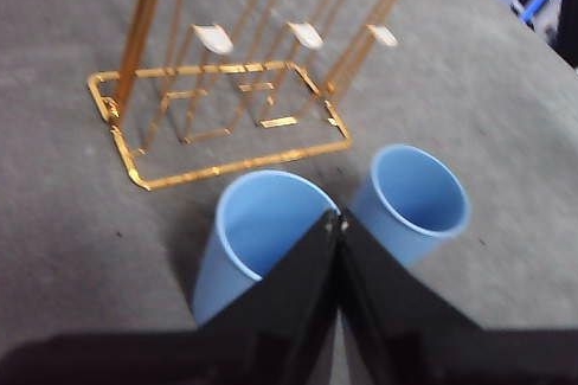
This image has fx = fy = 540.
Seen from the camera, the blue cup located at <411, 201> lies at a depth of 45.0 cm.
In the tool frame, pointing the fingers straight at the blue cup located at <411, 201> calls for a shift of 6.3 cm right and 15.1 cm down.
